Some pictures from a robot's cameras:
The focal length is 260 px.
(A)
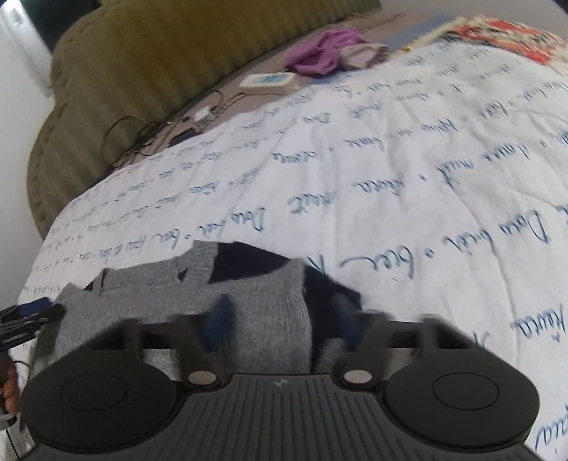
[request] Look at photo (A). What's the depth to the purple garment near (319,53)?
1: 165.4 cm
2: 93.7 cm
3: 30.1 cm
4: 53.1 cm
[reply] 4
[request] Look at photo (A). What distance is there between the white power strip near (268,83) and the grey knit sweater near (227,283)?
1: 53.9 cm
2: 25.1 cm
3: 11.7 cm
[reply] 1
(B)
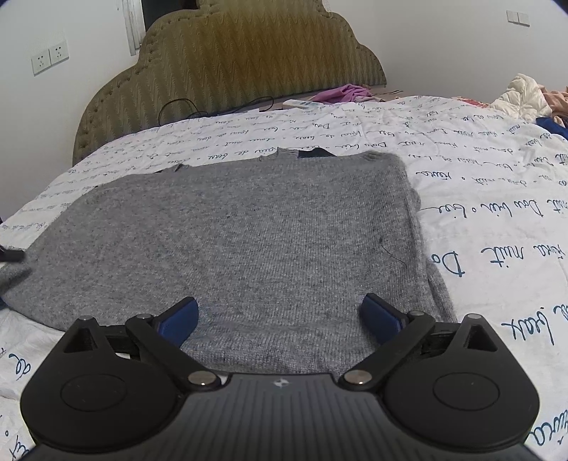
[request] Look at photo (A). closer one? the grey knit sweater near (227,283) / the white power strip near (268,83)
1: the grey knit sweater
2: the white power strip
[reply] 1
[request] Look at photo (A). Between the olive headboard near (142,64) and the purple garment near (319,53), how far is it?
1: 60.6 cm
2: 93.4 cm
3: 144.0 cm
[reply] 1
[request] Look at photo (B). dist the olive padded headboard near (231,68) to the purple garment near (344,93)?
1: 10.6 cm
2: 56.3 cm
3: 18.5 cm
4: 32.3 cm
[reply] 2
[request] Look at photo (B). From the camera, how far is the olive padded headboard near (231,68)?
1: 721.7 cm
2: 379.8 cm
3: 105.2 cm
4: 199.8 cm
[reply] 3
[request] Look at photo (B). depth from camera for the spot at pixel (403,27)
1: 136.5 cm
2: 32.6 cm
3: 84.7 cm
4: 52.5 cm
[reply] 1
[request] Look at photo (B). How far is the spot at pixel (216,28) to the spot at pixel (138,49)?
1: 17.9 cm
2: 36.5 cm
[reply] 2
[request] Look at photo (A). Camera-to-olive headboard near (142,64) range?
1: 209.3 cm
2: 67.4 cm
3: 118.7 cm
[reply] 2
